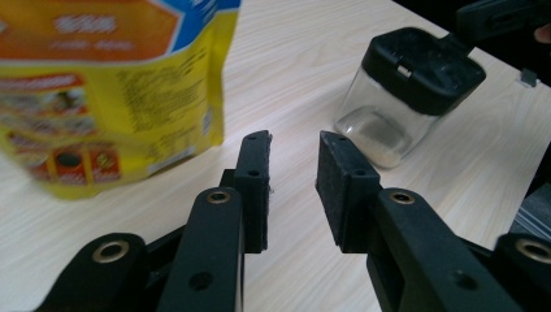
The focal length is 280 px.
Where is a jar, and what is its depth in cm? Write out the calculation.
Position in the image: (417, 74)
Edges: (367, 53), (437, 124)
Size in pixels = √((437 − 367)² + (124 − 53)²) = 100 px
True size ≈ 7.2 cm
Distance from the camera = focal length × true size / size in pixels = 280 × 7.2 / 100 = 20.2 cm
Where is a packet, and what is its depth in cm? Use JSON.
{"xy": [112, 63], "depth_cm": 12.0}
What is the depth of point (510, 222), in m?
0.238
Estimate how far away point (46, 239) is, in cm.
16.3
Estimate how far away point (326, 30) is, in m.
0.390
